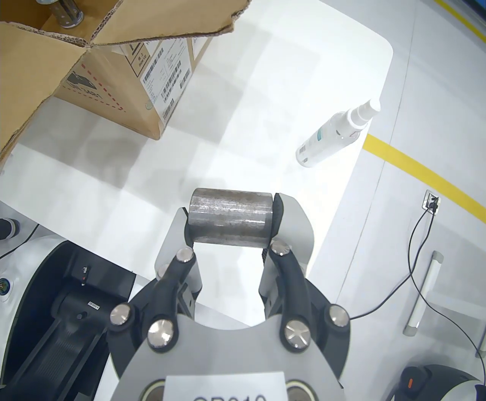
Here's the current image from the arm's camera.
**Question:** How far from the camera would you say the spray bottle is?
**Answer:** 206 millimetres

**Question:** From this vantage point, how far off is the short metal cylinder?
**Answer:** 106 millimetres

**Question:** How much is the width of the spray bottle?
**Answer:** 38 millimetres

